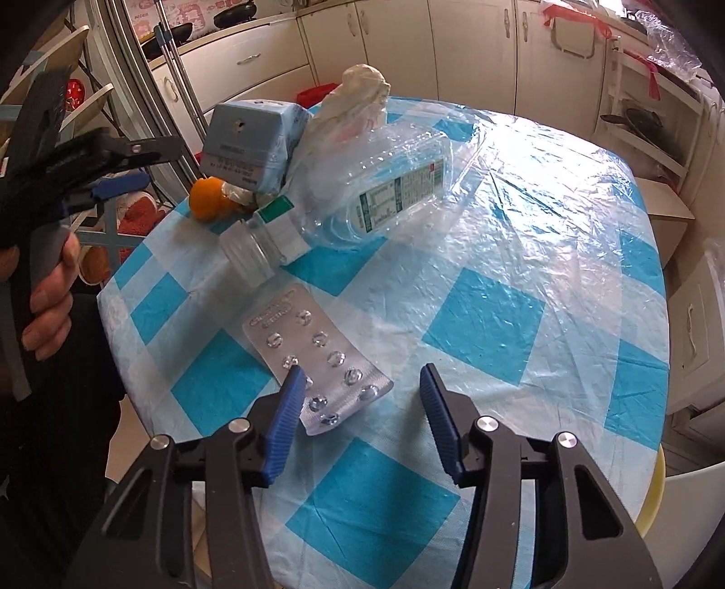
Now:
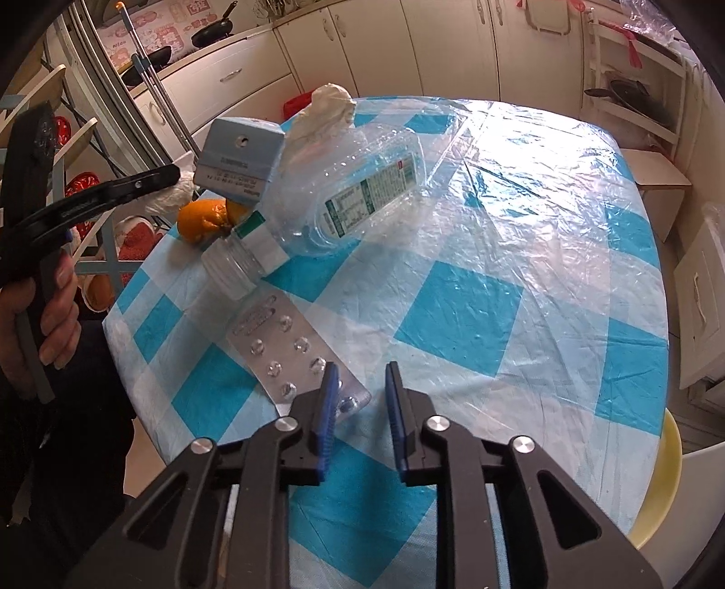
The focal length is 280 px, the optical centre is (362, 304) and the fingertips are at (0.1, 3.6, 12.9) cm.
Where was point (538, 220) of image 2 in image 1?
[560, 239]
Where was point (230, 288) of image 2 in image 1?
[248, 274]
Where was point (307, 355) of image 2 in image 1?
[326, 350]
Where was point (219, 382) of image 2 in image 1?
[228, 372]
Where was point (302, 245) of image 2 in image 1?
[322, 236]
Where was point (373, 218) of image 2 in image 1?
[399, 217]
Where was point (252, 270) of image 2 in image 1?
[273, 257]
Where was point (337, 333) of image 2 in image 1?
[362, 331]
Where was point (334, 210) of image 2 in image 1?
[366, 204]
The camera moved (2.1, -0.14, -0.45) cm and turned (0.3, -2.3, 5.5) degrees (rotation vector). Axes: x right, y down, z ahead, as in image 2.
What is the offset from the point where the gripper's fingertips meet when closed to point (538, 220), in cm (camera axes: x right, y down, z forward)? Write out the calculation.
In image 1: (560, 239)
Lens distortion: too large to triangulate
Depth ≈ 15.7 cm
Right of the camera ≈ 12.0 cm
Down from the camera ≈ -5.7 cm
From the fingertips = (right, down, depth) - fingertips = (12.0, -5.7, 15.7) - (0.1, 3.6, 12.9) = (11.9, -9.3, 2.8) cm
Is that point where the fingertips would close? no
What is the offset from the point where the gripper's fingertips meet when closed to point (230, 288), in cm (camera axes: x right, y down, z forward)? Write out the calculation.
In image 1: (248, 274)
Lens distortion: too large to triangulate
Depth ≈ 15.5 cm
Right of the camera ≈ -8.0 cm
Down from the camera ≈ -1.0 cm
From the fingertips = (right, down, depth) - fingertips = (-8.0, -1.0, 15.5) - (0.1, 3.6, 12.9) = (-8.1, -4.6, 2.6) cm
Is that point where the fingertips would close? no
